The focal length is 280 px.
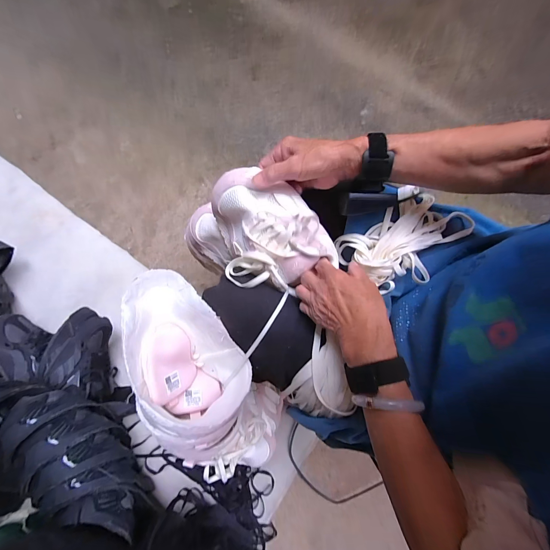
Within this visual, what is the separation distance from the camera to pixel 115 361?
73.5 cm

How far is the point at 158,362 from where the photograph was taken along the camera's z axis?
1.256 ft

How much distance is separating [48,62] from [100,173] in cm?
74.3

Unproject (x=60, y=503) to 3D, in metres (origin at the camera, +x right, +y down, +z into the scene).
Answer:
(-0.348, 0.371, 0.459)

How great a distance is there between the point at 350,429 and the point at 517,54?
1.641 metres

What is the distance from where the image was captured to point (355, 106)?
1.026m

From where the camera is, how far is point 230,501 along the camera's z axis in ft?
2.083

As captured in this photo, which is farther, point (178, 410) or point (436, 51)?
point (436, 51)

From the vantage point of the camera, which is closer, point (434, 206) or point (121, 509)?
point (434, 206)

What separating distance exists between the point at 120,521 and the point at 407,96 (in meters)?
1.448

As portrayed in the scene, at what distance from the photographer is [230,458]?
1.607 feet

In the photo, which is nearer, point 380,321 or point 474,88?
point 380,321

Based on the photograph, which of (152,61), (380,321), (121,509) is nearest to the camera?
(380,321)

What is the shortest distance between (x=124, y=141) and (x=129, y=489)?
1.000 metres

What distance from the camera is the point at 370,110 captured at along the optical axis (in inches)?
39.82

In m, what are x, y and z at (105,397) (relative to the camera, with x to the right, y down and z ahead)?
(-0.417, 0.302, 0.692)

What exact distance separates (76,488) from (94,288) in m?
0.517

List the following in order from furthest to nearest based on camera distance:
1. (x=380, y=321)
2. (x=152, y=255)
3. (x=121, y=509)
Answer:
(x=152, y=255) → (x=121, y=509) → (x=380, y=321)

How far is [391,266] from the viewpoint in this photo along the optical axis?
39.2 cm

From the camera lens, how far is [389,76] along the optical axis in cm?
108.0

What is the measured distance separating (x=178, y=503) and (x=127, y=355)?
49.0 centimetres

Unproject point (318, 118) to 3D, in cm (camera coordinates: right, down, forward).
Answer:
(15.9, -56.8, 101.4)

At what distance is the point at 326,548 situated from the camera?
2.098 feet
